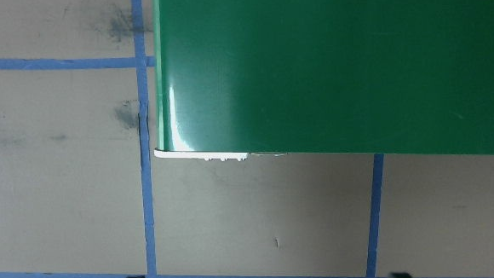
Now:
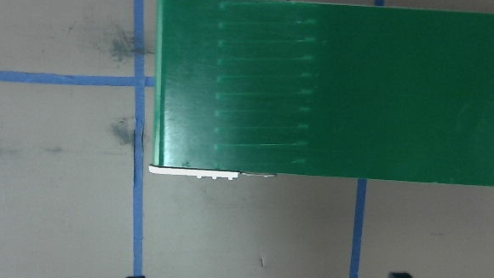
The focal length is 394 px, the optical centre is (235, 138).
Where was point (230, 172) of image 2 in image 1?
[239, 153]
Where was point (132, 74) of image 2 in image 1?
[132, 55]
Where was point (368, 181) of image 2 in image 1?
[384, 154]
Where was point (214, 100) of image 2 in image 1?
[218, 78]
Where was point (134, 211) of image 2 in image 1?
[143, 196]
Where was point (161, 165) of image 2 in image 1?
[166, 149]
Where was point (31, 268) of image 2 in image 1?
[45, 256]
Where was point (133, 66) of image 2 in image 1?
[133, 46]
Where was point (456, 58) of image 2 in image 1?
[479, 19]
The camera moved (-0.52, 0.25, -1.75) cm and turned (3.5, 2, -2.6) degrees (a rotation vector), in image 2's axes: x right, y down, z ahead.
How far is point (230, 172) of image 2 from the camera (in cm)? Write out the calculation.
Same point in image 1: (239, 153)
Lens distortion: small
Corrected for the turn = (239, 153) rotated by (-3.5, -2, 2.6) degrees = (224, 177)
Shift in x = 224 - 230 = -6 px, too small to triangulate
Depth ≈ 34.9 cm
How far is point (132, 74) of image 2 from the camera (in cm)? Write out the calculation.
Same point in image 1: (132, 55)
Lens distortion: small
Corrected for the turn = (132, 55) rotated by (-3.5, -2, 2.6) degrees = (122, 74)
Shift in x = 122 - 132 = -10 px
Pixels from centre = 122 - 235 = -113 px
Depth = (focal length * move right - pixels from centre * move ahead) / shift = (394 * (-0.52) - (-113) * (-1.75)) / (-10) = (-204.88 - 197.75) / (-10) = -402.63 / (-10) = 40.3 cm
